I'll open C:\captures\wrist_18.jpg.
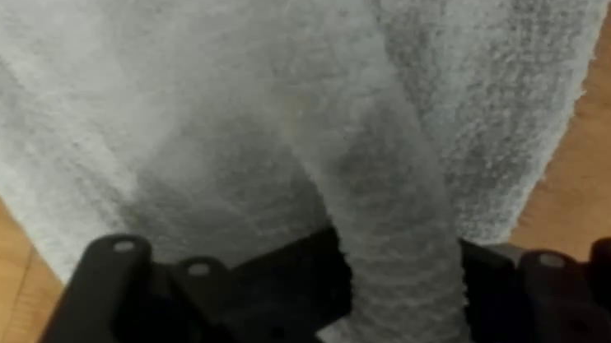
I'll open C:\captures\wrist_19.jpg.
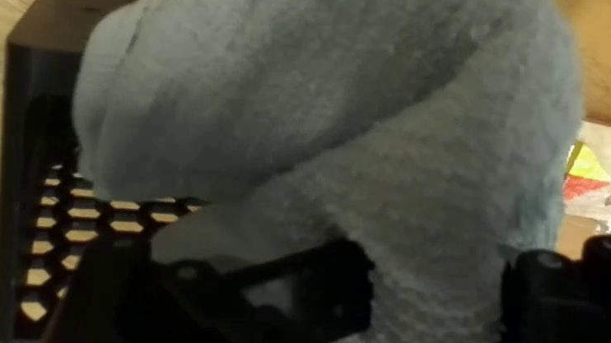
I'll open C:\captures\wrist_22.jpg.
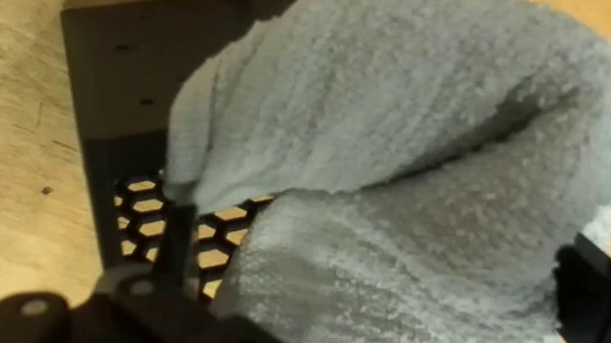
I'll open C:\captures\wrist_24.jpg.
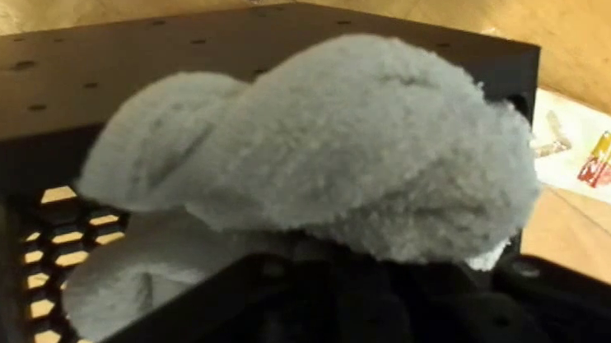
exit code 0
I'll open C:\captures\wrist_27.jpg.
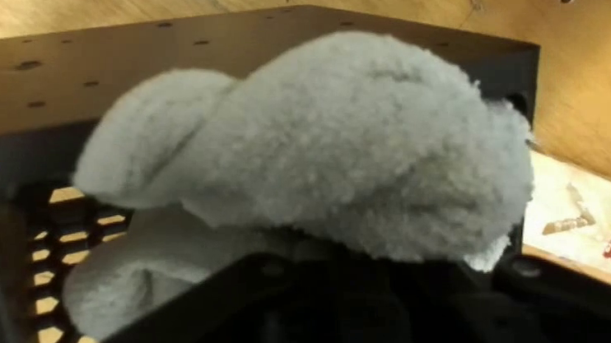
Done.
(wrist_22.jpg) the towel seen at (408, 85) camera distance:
13 centimeters
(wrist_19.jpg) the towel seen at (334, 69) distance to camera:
14 centimeters
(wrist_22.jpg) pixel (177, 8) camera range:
24 centimeters
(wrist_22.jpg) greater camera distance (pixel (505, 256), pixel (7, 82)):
Pixel (7, 82)
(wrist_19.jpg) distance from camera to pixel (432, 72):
14 centimeters
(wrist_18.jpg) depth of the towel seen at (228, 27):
13 centimeters
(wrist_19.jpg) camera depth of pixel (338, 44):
14 centimeters
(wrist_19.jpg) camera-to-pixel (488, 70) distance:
13 centimeters
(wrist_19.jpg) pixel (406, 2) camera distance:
13 centimeters
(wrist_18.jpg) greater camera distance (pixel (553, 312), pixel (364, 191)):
Pixel (364, 191)
